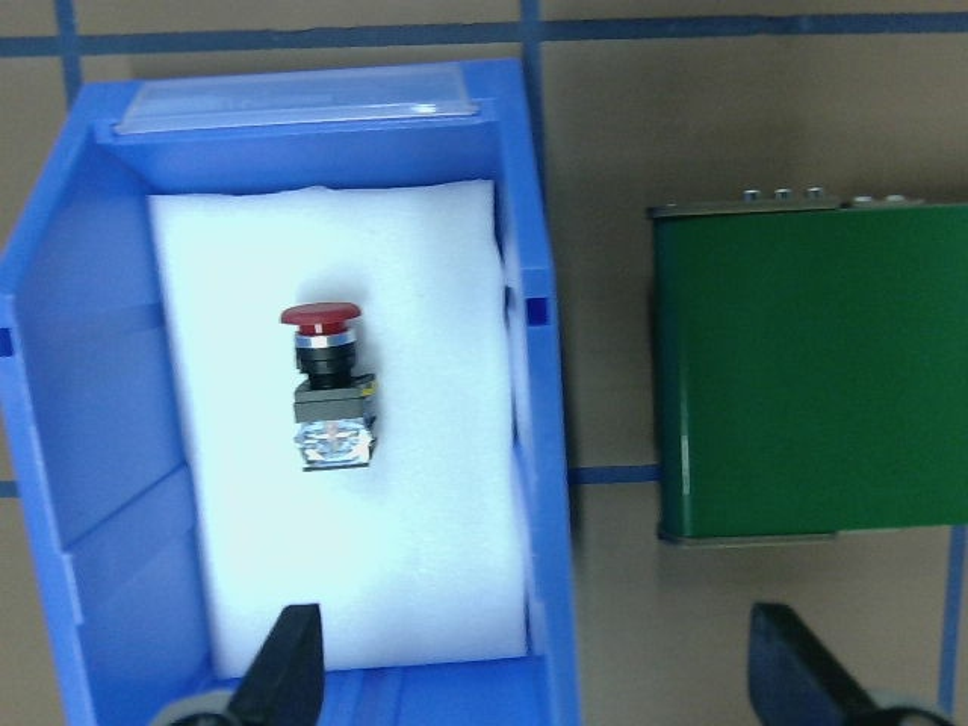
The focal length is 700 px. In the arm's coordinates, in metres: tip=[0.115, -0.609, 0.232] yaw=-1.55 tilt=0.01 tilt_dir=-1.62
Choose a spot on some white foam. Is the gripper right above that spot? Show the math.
White foam: at (404, 545)
Spot straight below the gripper: (509, 433)
Gap right in the image ≈ -0.056 m
Gap up in the image ≈ -0.060 m
Image right, in the arm's axes = (cos(yaw), sin(yaw)) = (cos(-1.55), sin(-1.55)) = (0.021, -1.000)
Image up, in the arm's axes = (-sin(yaw), cos(yaw)) = (1.000, 0.021)
Move = gap right × image right + gap up × image up = -0.056 × (0.021, -1.000) + (-0.060) × (1.000, 0.021) = (-0.061, 0.055) m
New position = tip + move = (0.115, -0.609) + (-0.061, 0.055) = (0.054, -0.554) m
Length of the move = √((-0.061)² + 0.055²) = 0.082 m
Lined up (within 0.02 m)? 0.082 ≥ 0.02, so no
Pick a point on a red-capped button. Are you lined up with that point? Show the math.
Red-capped button: at (318, 318)
Spot straight below the gripper: (509, 433)
Gap right in the image ≈ -0.087 m
Gap up in the image ≈ 0.063 m
Image right, in the arm's axes = (cos(yaw), sin(yaw)) = (cos(-1.55), sin(-1.55)) = (0.021, -1.000)
Image up, in the arm's axes = (-sin(yaw), cos(yaw)) = (1.000, 0.021)
Move = gap right × image right + gap up × image up = -0.087 × (0.021, -1.000) + 0.063 × (1.000, 0.021) = (0.061, 0.088) m
New position = tip + move = (0.115, -0.609) + (0.061, 0.088) = (0.176, -0.521) m
Length of the move = √(0.061² + 0.088²) = 0.107 m
Lined up (within 0.02 m)? 0.107 ≥ 0.02, so no
